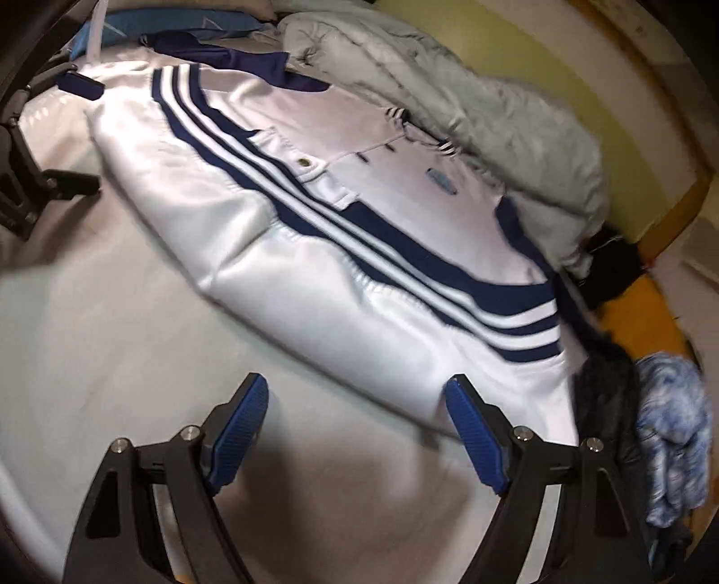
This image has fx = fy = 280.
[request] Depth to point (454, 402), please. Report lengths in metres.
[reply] Around 0.103 metres.
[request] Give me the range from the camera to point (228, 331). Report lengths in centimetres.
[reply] Around 11.6 centimetres.
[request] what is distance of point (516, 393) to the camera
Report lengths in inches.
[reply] Around 5.4 inches.
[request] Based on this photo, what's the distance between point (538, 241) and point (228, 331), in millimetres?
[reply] Around 637 millimetres.
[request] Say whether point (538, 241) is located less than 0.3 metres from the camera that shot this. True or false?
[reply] False.
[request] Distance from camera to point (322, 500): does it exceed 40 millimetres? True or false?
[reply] True.
